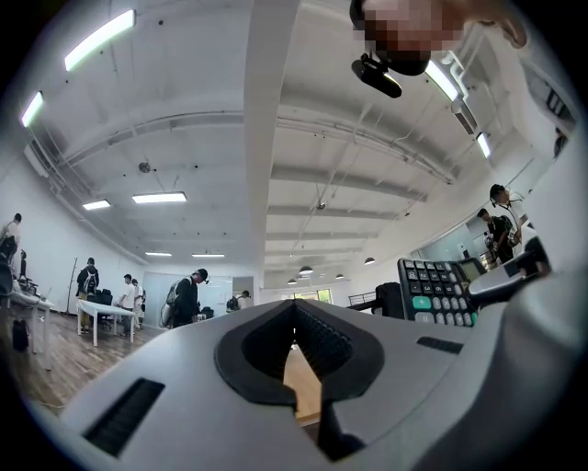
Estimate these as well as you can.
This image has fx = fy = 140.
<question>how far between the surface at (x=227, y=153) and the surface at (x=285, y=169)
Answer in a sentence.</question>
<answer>distance from the surface at (x=227, y=153) to the surface at (x=285, y=169) is roughly 1253 millimeters</answer>
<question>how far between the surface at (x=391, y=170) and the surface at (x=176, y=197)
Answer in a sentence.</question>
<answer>distance from the surface at (x=391, y=170) to the surface at (x=176, y=197) is roughly 4872 millimeters</answer>
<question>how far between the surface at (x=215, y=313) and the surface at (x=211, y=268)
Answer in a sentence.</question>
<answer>distance from the surface at (x=215, y=313) to the surface at (x=211, y=268) is roughly 1950 millimeters</answer>
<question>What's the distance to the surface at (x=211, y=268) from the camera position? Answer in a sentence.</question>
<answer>The estimated depth of the surface at (x=211, y=268) from the camera is 5577 millimeters.</answer>
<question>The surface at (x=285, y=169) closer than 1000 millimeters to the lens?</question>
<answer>No</answer>
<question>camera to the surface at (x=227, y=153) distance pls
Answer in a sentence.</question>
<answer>In this image, the depth of the surface at (x=227, y=153) is roughly 2356 millimeters.</answer>
